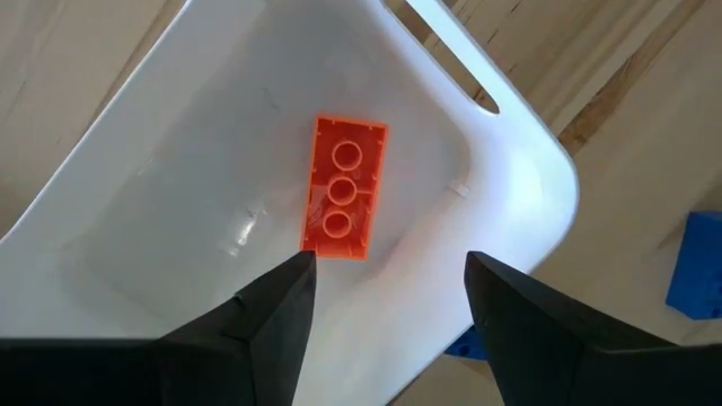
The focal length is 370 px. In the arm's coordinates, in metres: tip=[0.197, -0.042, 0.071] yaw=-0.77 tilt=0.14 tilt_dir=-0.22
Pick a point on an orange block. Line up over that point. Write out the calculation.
Orange block: pixel (350, 139)
Going straight down, the gripper lands at: (371, 212)
Offset right in the picture ≈ -0.009 m
Offset up in the picture ≈ 0.033 m
Picture right, in the arm's axes = (cos(yaw), sin(yaw)) = (cos(-0.77), sin(-0.77)) = (0.718, -0.696)
Picture up, in the arm's axes = (-sin(yaw), cos(yaw)) = (0.696, 0.718)
Move = offset right × picture right + offset up × picture up = -0.009 × (0.718, -0.696) + 0.033 × (0.696, 0.718) = (0.017, 0.030) m
Goal = tip + move = (0.197, -0.042) + (0.017, 0.030) = (0.214, -0.012) m
Distance to move = √(0.017² + 0.030²) = 0.034 m
Lined up to begin with (within 0.02 m)? 0.034 ≥ 0.02, so no
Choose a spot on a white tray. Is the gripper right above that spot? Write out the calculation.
White tray: pixel (161, 219)
Going straight down, the gripper lands at: (371, 212)
Offset right in the picture ≈ -0.102 m
Offset up in the picture ≈ -0.006 m
Picture right, in the arm's axes = (cos(yaw), sin(yaw)) = (cos(-0.77), sin(-0.77)) = (0.718, -0.696)
Picture up, in the arm's axes = (-sin(yaw), cos(yaw)) = (0.696, 0.718)
Move = offset right × picture right + offset up × picture up = -0.102 × (0.718, -0.696) + (-0.006) × (0.696, 0.718) = (-0.077, 0.067) m
Goal = tip + move = (0.197, -0.042) + (-0.077, 0.067) = (0.120, 0.025) m
Distance to move = √((-0.077)² + 0.067²) = 0.102 m
Lined up (within 0.02 m)? 0.102 ≥ 0.02, so no
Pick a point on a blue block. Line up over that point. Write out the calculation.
Blue block: pixel (695, 288)
Going straight down, the gripper lands at: (371, 212)
Offset right in the picture ≈ 0.198 m
Offset up in the picture ≈ -0.059 m
Picture right, in the arm's axes = (cos(yaw), sin(yaw)) = (cos(-0.77), sin(-0.77)) = (0.718, -0.696)
Picture up, in the arm's axes = (-sin(yaw), cos(yaw)) = (0.696, 0.718)
Move = offset right × picture right + offset up × picture up = 0.198 × (0.718, -0.696) + (-0.059) × (0.696, 0.718) = (0.101, -0.180) m
Goal = tip + move = (0.197, -0.042) + (0.101, -0.180) = (0.298, -0.222) m
Distance to move = √(0.101² + (-0.180)²) = 0.206 m
Lined up to begin with (within 0.02 m)? 0.206 ≥ 0.02, so no
